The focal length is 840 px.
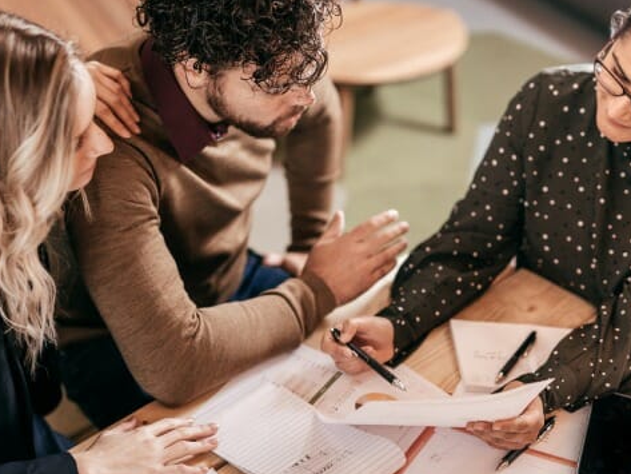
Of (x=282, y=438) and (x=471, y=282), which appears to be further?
(x=471, y=282)

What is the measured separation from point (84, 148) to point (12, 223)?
0.14 metres

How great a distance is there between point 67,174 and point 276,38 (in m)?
0.38

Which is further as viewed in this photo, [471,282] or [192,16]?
[471,282]

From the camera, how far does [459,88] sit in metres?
3.44

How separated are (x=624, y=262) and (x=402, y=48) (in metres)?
1.72

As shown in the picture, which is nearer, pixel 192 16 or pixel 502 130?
pixel 192 16

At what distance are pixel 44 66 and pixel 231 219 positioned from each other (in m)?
0.57

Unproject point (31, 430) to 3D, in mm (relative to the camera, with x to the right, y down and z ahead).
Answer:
(-424, 288, 1241)

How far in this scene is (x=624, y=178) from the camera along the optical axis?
4.45 ft

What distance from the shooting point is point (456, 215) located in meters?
1.48

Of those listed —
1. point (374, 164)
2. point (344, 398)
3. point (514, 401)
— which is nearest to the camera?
point (514, 401)

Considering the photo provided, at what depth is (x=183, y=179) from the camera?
1353mm

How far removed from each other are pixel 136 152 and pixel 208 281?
0.38 meters

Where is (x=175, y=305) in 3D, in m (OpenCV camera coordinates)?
(-0.20, 0.10, 1.22)

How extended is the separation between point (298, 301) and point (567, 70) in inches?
23.9

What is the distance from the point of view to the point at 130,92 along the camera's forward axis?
1.30 m

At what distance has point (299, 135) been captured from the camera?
173 centimetres

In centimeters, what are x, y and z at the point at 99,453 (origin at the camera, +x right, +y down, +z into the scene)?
(-29, 29, 111)

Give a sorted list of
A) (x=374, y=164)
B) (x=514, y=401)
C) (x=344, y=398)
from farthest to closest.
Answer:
1. (x=374, y=164)
2. (x=344, y=398)
3. (x=514, y=401)

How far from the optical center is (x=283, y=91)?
1271 mm

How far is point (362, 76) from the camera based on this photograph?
9.05ft

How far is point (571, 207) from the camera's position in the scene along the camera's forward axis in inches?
55.7
